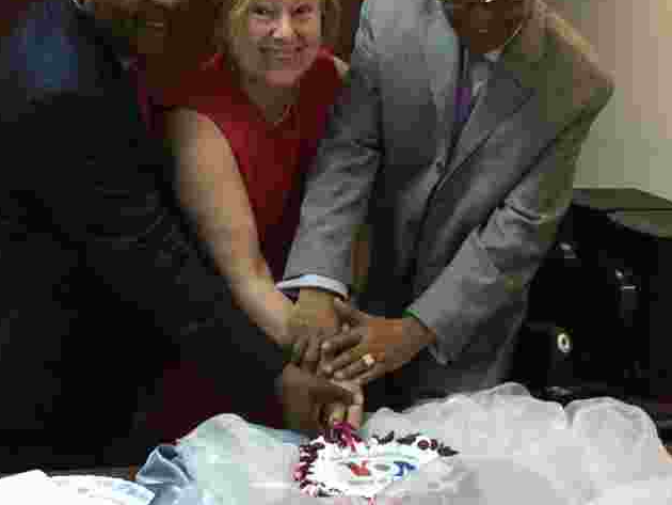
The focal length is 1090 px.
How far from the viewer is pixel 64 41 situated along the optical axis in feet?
5.44

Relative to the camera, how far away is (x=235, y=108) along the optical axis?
6.27 feet

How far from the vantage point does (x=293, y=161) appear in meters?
2.00

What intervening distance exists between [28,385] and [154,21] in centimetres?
63

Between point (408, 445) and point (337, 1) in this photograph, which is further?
point (337, 1)

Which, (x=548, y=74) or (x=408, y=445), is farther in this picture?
(x=548, y=74)

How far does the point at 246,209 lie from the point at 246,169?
0.25 feet

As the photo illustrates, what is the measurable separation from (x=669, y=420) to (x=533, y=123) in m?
0.59

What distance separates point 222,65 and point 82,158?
0.39m

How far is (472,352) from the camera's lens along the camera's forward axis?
2.06 m

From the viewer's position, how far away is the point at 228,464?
1.43 m

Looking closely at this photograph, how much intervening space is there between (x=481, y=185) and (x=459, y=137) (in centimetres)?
10

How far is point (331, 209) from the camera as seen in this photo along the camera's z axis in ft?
6.34

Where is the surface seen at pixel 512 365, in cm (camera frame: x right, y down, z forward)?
(35, 22, 213)

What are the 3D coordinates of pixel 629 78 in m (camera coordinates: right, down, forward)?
(0.75, -0.44, 2.74)

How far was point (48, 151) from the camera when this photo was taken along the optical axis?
1667mm

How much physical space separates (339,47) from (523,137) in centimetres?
109

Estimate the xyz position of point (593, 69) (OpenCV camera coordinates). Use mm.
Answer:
(459, -325, 1927)

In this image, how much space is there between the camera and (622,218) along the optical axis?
2.12 meters

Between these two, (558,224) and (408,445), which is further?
(558,224)

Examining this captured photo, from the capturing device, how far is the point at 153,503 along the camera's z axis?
144cm
